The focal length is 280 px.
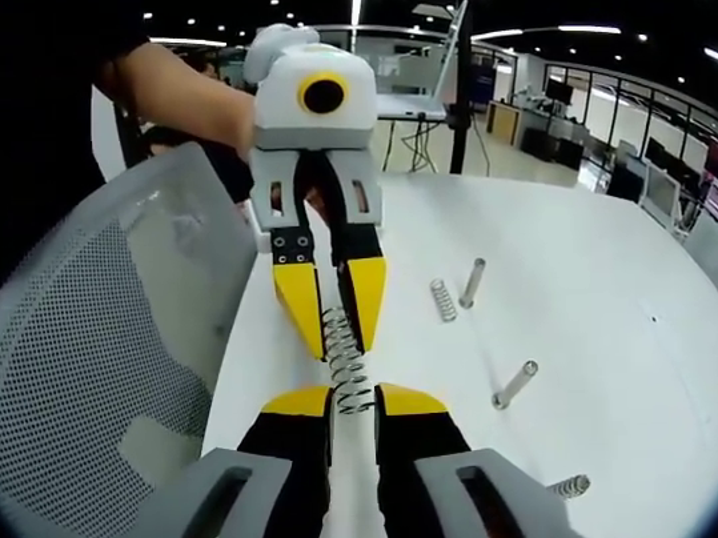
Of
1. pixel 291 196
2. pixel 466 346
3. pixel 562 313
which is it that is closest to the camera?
pixel 291 196

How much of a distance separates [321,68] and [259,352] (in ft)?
0.754

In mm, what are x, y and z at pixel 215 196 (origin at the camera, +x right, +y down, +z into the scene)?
(-174, -88, 304)

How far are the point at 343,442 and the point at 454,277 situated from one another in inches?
9.02

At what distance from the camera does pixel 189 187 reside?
265 millimetres

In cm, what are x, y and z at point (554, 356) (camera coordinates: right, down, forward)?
(20.5, 9.1, 23.3)

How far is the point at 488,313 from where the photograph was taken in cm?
28.4

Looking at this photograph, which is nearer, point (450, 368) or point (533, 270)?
point (450, 368)

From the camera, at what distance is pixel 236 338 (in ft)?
0.820

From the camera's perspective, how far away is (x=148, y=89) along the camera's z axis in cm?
20.3

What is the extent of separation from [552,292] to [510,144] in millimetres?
5119

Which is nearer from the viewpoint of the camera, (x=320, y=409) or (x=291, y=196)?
(x=320, y=409)

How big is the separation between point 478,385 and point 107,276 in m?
0.329

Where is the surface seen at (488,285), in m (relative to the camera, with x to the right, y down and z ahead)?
(0.157, 0.021, 0.319)

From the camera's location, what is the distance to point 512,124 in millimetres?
3965

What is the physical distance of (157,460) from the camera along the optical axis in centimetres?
14.3

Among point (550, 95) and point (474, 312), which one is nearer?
point (474, 312)

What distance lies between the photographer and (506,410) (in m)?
0.195

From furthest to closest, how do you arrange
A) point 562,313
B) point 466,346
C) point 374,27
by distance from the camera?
1. point 374,27
2. point 562,313
3. point 466,346

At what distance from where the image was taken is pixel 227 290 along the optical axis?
0.290 meters

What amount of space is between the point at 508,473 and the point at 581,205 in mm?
777

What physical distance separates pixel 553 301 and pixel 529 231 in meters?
0.180

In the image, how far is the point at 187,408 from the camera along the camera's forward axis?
194 mm
